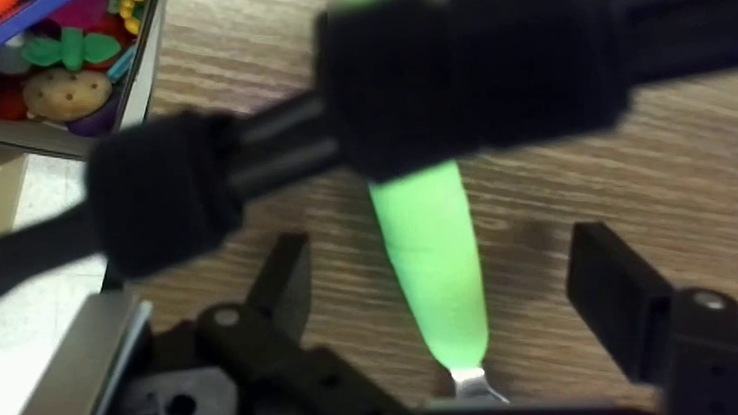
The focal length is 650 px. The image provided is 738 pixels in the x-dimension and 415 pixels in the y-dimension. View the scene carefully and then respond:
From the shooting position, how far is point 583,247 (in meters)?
0.158

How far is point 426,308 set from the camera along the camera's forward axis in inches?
6.38

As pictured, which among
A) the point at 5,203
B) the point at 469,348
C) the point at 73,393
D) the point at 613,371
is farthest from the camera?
the point at 5,203

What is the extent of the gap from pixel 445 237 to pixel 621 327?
0.136 ft

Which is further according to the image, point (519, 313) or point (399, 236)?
point (519, 313)

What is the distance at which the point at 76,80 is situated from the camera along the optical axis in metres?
0.581

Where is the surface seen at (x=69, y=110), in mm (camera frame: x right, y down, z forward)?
(-280, -90, 587)

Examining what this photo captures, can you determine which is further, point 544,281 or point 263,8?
point 544,281

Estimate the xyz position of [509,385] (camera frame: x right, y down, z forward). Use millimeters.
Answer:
(40, 50, 189)

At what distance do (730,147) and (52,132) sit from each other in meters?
0.567

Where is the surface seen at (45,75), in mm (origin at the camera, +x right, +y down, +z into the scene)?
(-296, -121, 573)

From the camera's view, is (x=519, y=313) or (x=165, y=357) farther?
(x=519, y=313)

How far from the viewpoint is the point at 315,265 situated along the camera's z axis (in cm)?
16.8

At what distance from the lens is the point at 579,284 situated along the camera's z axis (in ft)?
0.524

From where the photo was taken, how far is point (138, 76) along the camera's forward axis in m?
0.578

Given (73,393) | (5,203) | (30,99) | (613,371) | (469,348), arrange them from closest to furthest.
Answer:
(73,393), (469,348), (613,371), (30,99), (5,203)

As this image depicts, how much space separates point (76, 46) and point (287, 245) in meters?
0.503

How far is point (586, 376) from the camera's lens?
0.194 m

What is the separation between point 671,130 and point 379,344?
0.328 feet

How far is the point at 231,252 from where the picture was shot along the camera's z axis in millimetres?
163

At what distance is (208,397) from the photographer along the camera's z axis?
103 millimetres

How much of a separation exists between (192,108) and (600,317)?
0.104 metres
